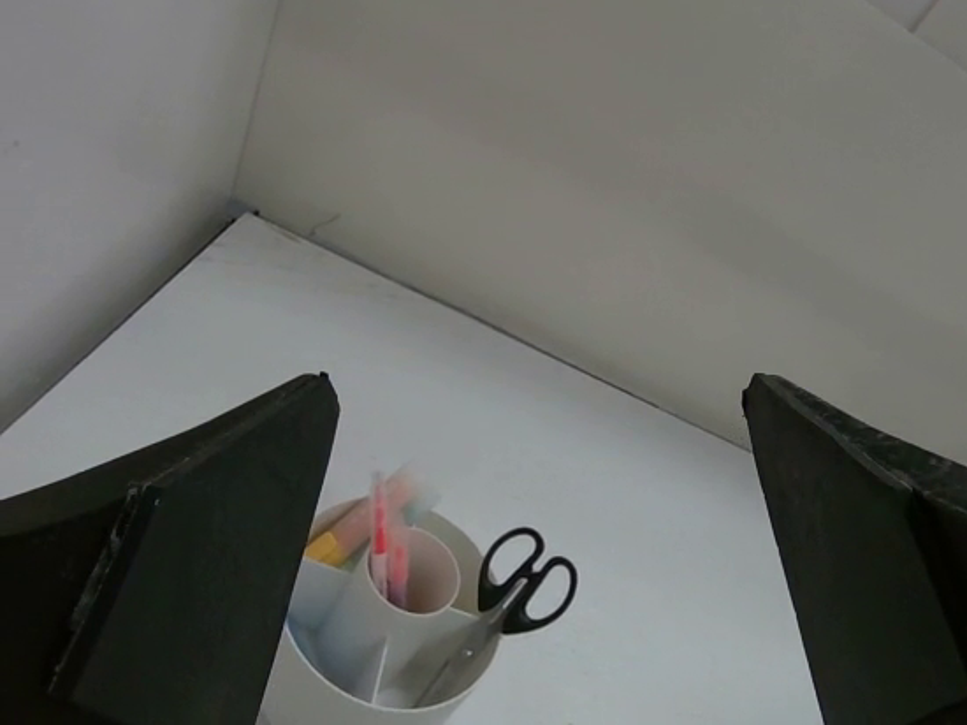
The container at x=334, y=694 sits 30.7 centimeters from the gripper's fingertips.
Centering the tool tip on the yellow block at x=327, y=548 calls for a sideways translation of 15.0 centimeters to the left.
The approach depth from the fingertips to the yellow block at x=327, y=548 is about 8.0 centimeters.
